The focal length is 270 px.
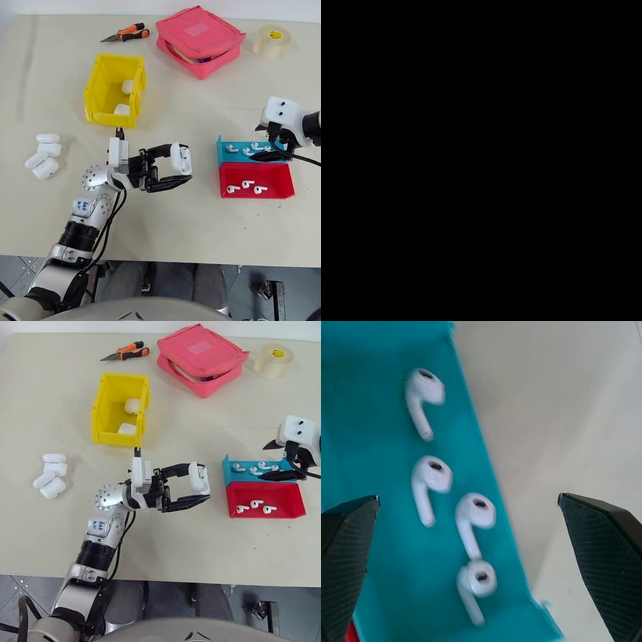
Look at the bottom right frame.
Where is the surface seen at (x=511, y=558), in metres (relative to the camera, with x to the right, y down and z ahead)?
(0.018, 0.047, 0.165)

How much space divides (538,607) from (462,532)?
6.5 centimetres

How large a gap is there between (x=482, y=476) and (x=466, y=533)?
3.6 cm

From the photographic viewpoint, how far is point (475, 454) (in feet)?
0.538

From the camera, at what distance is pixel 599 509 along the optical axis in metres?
0.080

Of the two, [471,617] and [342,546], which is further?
[471,617]

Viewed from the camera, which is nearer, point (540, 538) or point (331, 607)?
point (331, 607)

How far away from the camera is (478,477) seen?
16.4cm

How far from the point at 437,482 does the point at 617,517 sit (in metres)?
0.087

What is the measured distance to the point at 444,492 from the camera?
0.157m

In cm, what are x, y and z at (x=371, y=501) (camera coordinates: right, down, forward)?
(-4.3, 0.8, 10.0)

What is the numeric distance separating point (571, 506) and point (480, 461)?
0.077 metres

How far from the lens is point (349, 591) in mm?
70

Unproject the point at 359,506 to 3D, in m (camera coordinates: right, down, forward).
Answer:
(-0.039, 0.008, 0.082)

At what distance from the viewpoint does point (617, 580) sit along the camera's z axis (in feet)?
0.236

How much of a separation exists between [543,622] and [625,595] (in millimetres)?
97

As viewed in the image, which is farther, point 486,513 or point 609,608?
point 486,513

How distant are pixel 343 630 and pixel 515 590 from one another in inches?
4.52

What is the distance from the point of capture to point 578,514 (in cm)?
9.3

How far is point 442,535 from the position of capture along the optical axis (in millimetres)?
155

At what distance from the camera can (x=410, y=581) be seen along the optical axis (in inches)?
5.75
